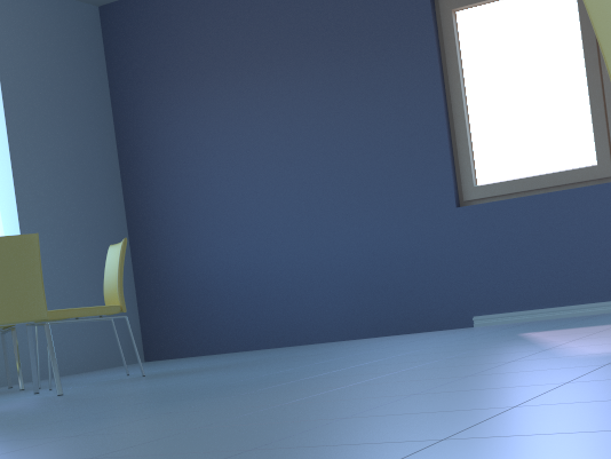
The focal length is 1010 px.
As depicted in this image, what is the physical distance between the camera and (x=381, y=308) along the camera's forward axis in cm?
622

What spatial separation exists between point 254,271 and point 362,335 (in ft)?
2.91

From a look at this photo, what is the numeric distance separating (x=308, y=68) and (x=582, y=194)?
195 centimetres

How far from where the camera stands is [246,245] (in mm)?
6734

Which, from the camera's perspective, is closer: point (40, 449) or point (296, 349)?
point (40, 449)

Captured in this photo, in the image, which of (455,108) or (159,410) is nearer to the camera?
(159,410)

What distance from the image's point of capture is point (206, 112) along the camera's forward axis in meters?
6.90

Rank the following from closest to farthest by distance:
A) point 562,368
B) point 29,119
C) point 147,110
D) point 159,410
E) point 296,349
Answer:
point 562,368 → point 159,410 → point 296,349 → point 29,119 → point 147,110

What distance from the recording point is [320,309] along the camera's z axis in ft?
21.1

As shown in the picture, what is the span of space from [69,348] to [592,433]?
5.47 m

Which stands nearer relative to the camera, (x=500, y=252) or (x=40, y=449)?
(x=40, y=449)

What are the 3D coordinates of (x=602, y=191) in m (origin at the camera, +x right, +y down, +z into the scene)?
(1.63, -0.21, 5.51)

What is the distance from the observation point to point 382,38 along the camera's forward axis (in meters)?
6.22

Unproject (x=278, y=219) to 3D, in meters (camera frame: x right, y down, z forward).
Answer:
(-0.17, -0.06, 6.61)

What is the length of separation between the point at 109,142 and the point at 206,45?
1.00 meters

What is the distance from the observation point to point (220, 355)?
6645 mm

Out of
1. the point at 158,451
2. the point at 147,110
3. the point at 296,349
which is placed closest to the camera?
the point at 158,451

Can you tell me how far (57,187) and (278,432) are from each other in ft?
16.3

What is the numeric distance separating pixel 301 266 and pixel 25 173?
1.80 m

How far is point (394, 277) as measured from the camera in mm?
6172

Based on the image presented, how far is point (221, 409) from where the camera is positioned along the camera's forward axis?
9.03 feet

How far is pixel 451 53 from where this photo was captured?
6031 millimetres

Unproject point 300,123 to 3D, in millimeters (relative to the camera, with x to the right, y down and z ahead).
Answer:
(-27, -668, 6521)
